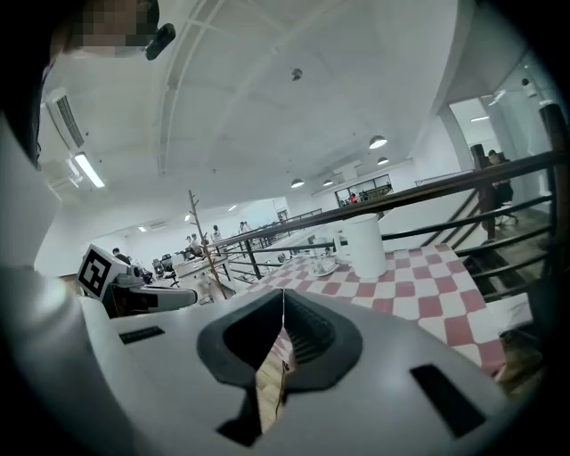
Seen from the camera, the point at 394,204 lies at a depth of 2.0 feet.
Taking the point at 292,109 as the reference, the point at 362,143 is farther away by 5.3 feet.
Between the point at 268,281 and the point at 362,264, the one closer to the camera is the point at 362,264.
